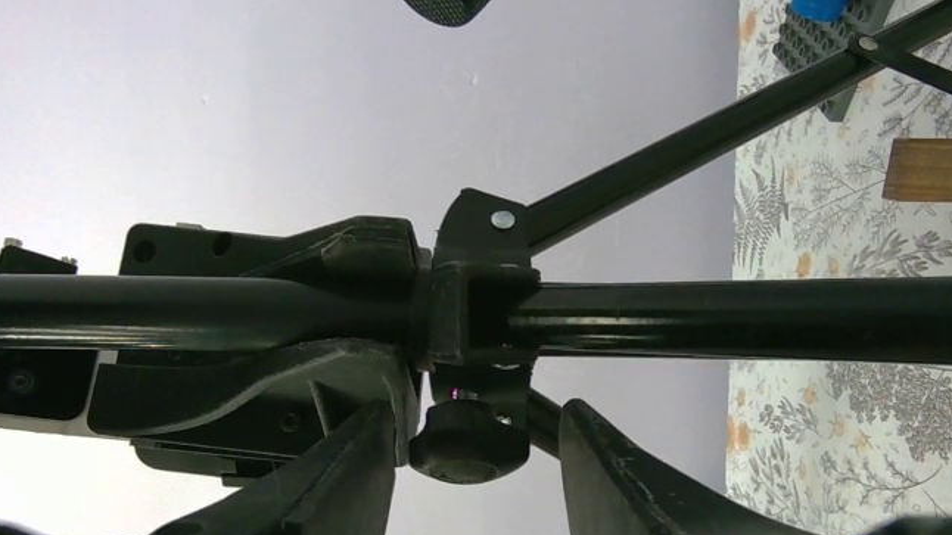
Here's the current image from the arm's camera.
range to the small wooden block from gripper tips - 11.3 inches
